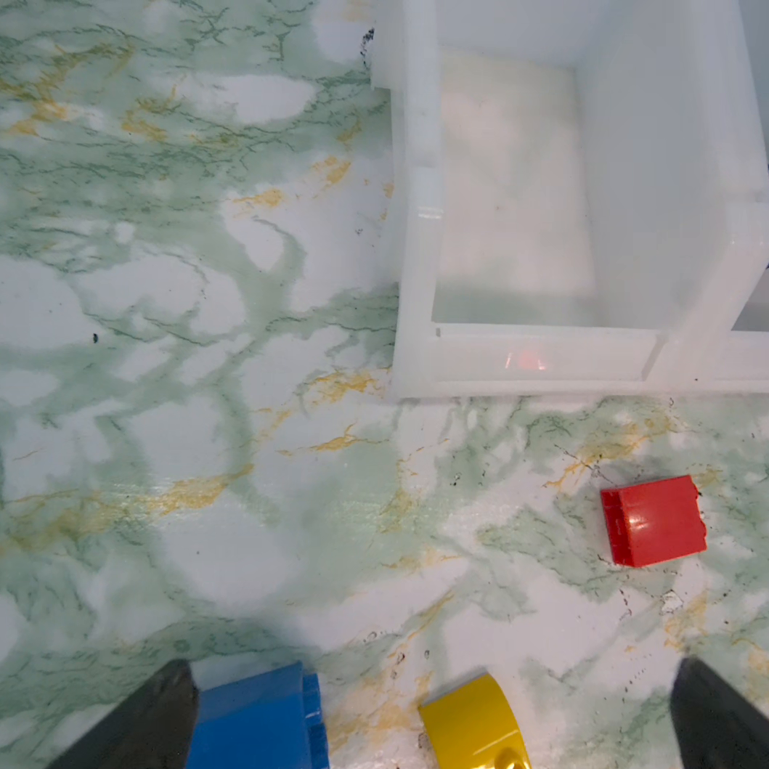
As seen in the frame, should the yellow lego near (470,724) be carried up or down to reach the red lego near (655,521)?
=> up
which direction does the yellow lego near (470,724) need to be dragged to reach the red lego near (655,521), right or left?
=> right
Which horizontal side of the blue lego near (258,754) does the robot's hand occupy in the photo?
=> right
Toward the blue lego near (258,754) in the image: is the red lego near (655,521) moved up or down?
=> down
